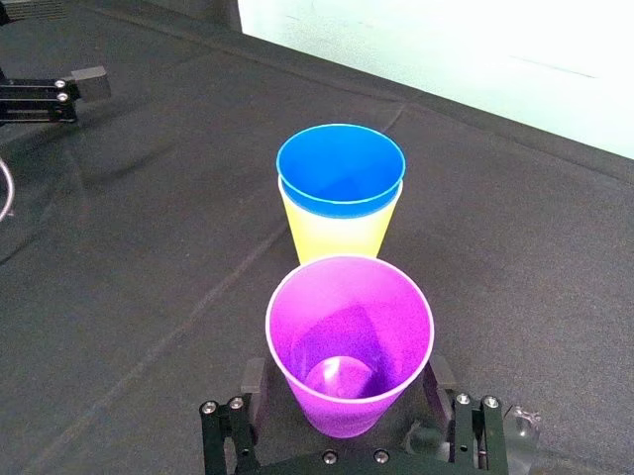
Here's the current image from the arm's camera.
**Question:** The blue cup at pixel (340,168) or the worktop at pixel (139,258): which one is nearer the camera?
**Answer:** The blue cup.

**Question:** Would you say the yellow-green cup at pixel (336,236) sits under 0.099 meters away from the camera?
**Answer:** No.

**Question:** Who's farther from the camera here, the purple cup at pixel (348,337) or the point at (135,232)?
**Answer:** The point at (135,232).

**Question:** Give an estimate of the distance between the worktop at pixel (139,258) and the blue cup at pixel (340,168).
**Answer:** ~0.16 meters.

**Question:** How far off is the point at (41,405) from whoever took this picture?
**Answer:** ~0.21 meters.

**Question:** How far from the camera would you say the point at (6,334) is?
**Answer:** ~0.23 meters.

